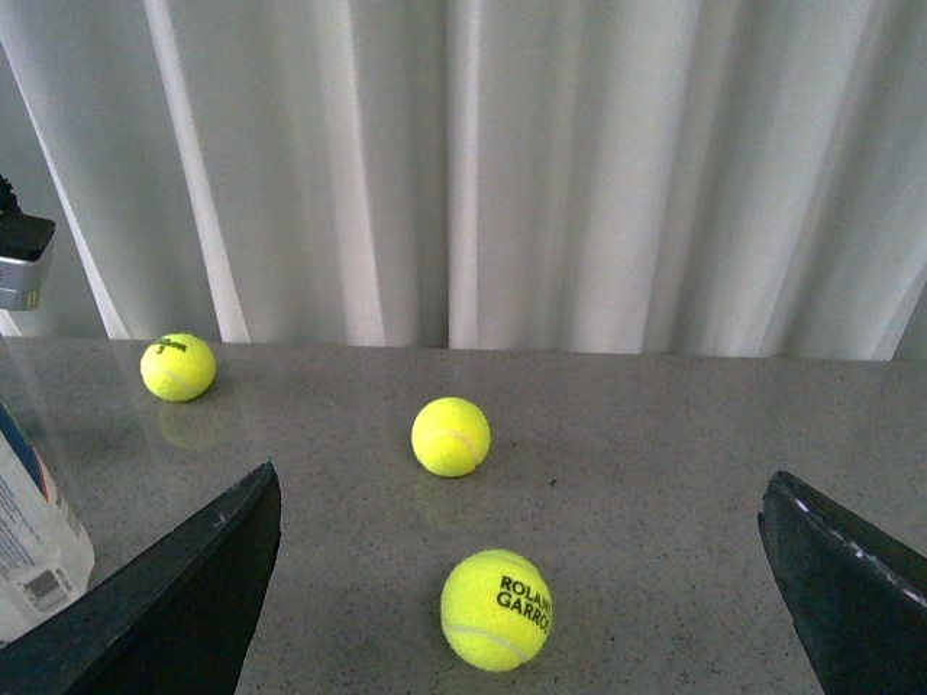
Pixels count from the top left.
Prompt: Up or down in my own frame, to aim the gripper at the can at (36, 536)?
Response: Down

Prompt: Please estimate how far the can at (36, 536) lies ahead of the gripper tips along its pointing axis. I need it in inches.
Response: 6.1 inches

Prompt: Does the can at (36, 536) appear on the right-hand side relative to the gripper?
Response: Nope

